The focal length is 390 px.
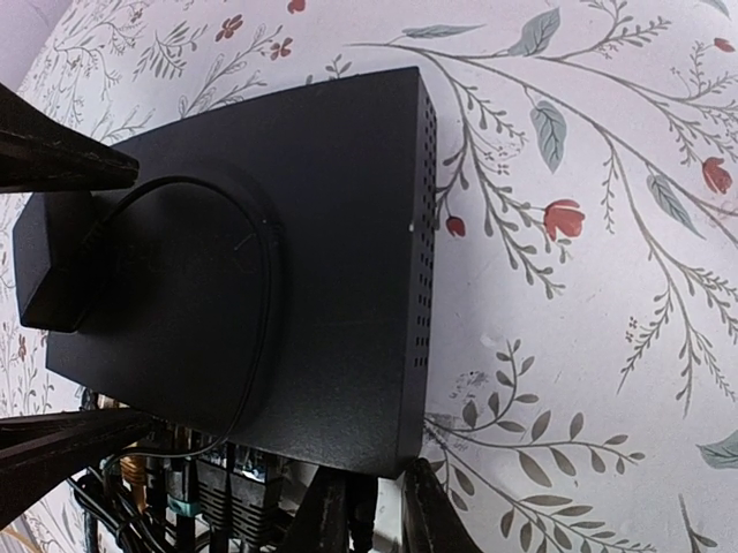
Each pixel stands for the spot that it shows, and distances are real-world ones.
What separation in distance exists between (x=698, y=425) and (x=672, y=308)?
0.034 meters

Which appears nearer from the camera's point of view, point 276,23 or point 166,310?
point 166,310

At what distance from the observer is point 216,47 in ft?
0.525

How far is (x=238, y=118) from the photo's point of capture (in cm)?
10.6

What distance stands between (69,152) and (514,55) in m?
0.137

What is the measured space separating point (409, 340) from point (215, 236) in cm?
5.8

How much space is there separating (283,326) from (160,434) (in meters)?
0.061

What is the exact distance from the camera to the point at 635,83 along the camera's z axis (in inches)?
3.66

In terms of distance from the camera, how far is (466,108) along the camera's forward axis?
0.367 feet

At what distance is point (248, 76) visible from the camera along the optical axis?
0.483 ft

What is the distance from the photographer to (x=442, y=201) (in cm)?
11.0

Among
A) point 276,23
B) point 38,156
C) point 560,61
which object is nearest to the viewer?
point 38,156

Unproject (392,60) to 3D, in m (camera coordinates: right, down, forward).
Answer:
(0.008, -0.075, 0.124)

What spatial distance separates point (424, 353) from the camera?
0.314 feet

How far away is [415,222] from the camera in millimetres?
84

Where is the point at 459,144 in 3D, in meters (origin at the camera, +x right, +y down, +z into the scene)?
(0.026, -0.039, 0.111)

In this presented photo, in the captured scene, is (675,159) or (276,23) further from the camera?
(276,23)

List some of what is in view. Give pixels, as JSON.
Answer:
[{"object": "black plug", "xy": [361, 507]}]
